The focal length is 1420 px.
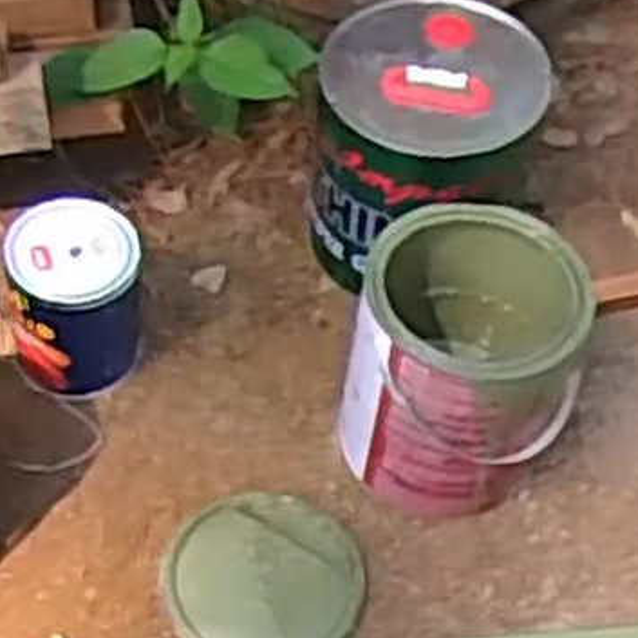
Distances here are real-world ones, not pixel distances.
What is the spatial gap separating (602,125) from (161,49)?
46.0 cm

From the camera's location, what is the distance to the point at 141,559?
3.563 ft

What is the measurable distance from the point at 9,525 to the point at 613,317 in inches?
21.70

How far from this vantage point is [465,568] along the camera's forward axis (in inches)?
43.91

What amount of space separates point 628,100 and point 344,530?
0.571m

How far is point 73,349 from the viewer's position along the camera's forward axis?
3.795 ft

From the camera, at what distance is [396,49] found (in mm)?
1190

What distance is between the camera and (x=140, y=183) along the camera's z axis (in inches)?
52.52

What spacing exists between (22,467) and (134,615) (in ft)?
0.535

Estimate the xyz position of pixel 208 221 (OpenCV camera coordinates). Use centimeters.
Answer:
(-10.3, -9.1, 132.5)

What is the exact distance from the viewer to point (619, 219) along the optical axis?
1.354 metres

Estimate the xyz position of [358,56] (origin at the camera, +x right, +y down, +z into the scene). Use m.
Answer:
(0.031, -0.213, 1.179)

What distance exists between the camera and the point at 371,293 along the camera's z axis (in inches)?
40.81

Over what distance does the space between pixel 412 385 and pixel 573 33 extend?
576 millimetres

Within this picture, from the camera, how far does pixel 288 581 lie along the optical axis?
1.088 m

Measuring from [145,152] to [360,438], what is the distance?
37.6cm

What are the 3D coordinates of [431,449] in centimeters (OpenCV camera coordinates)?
(8.3, 9.8, 107.0)

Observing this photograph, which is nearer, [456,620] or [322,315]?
[456,620]

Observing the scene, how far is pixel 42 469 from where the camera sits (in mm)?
1135
